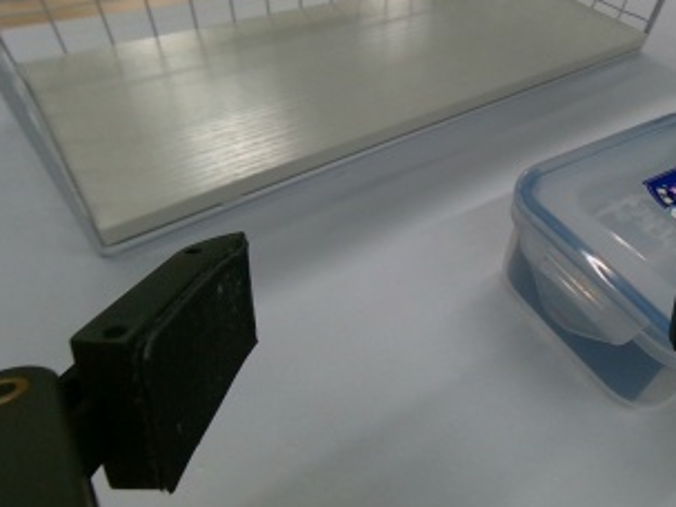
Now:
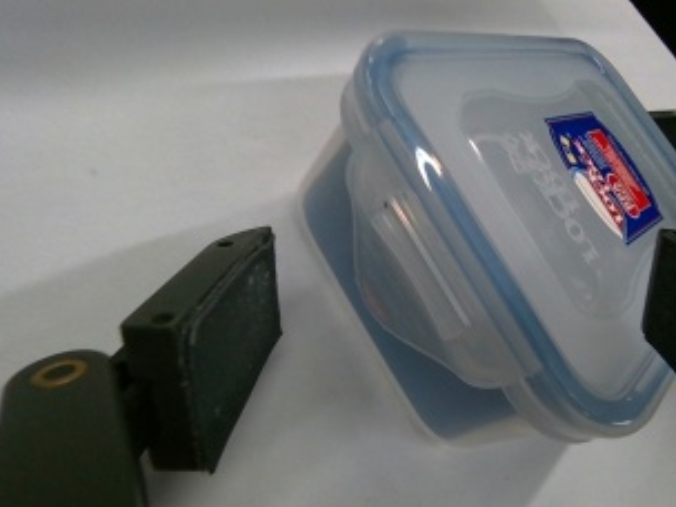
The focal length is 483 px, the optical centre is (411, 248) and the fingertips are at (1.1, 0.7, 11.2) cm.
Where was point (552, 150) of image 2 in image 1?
[650, 200]
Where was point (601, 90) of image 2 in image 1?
out of view
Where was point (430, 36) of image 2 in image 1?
[554, 160]
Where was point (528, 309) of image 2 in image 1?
[635, 292]
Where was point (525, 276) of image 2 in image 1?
[633, 275]
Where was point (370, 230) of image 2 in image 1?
[542, 275]
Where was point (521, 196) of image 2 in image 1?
[629, 233]
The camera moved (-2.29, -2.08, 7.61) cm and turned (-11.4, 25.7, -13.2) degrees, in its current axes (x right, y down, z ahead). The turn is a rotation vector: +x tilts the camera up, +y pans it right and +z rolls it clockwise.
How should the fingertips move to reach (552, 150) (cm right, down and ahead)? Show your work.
In image 1: (650, 200)
Lens distortion: small
Without the rotation = (650, 200) rotated by (11.4, -25.7, 13.2) degrees = (435, 138)
Parallax in x = 435 - 552 = -117 px
Pixels from centre = 435 - 411 = 24 px
Depth = (focal length * move right - pixels from centre * move ahead) / parallax = (483 * (-2.29) - 24 * 7.61) / (-117) = (-1106.07 - 182.64) / (-117) = -1288.71 / (-117) = 11.0 cm
Right of the camera = (x - centre x) * depth / focal length = (552 - 411) * 11.0 / 483 = 3.2 cm
Down from the camera = (y - centre y) * depth / focal length = (150 - 248) * 11.0 / 483 = -2.2 cm
From the fingertips = (right, down, depth) - fingertips = (3.2, -2.2, 11.0) - (1.1, 0.7, 11.2) = (2.1, -2.9, -0.2) cm
Between the fingers? no
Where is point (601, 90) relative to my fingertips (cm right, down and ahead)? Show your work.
In image 1: out of view, so can't triangulate
Estimated depth ≈ 14.6 cm
Right of the camera = (x - centre x) * depth / focal length = (601 - 411) * 14.6 / 483 = 5.7 cm
Down from the camera = (y - centre y) * depth / focal length = (90 - 248) * 14.6 / 483 = -4.8 cm
From the fingertips = (right, down, depth) - fingertips = (5.7, -4.8, 14.6) - (1.1, 0.7, 11.2) = (4.6, -5.5, 3.4) cm
Between the fingers? no
